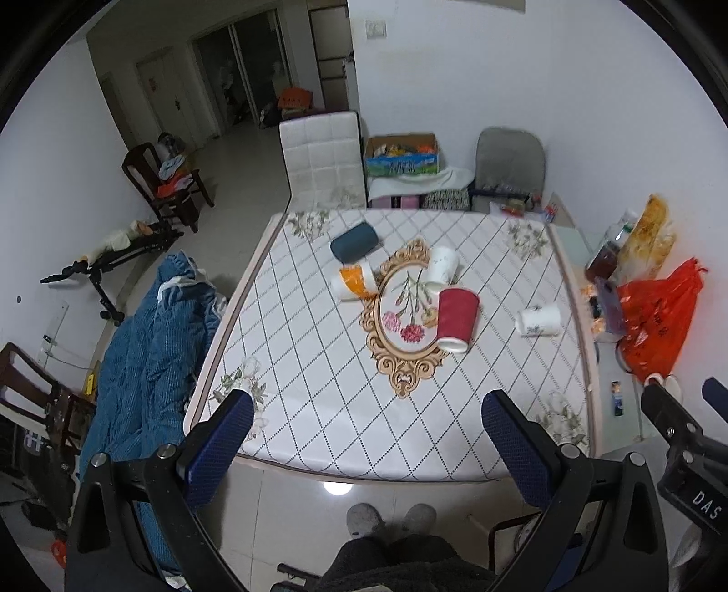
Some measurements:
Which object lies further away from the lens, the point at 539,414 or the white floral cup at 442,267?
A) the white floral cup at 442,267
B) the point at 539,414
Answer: A)
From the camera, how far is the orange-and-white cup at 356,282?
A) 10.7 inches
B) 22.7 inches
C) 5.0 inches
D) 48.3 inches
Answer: B)
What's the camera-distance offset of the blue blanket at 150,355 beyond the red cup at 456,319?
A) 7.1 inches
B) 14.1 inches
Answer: B)
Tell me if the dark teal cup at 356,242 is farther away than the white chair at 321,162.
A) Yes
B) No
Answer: B)
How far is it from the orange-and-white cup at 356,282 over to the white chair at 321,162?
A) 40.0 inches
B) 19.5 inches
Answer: A)
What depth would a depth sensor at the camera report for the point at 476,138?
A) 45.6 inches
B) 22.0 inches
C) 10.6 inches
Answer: A)
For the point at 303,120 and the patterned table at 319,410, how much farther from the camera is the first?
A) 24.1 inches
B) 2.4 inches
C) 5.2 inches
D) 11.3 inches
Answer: A)
